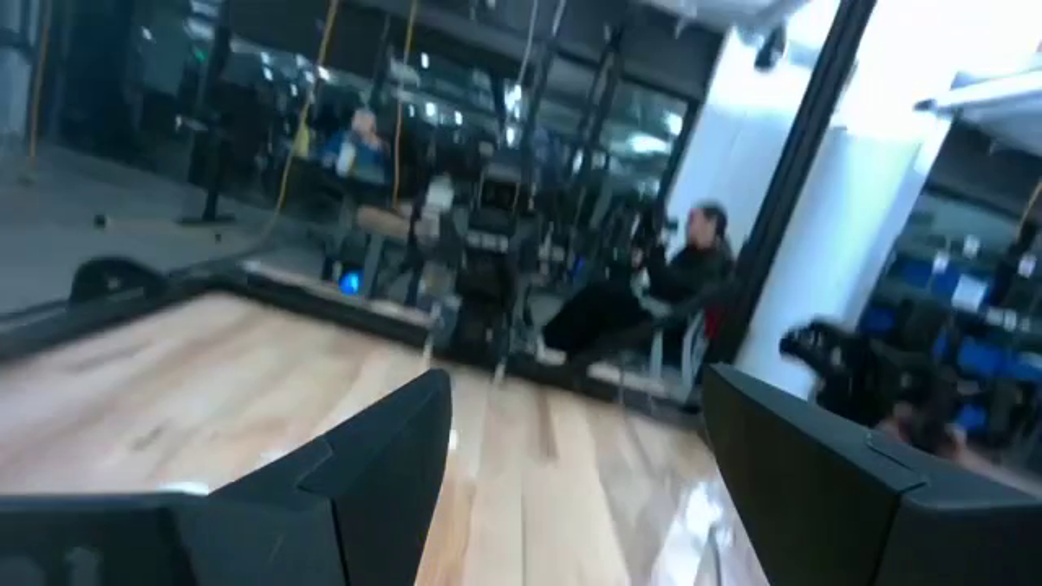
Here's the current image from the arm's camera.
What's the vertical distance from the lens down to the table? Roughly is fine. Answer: 28 cm
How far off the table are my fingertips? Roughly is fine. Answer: 24 cm
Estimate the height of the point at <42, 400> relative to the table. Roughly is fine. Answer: 0 cm
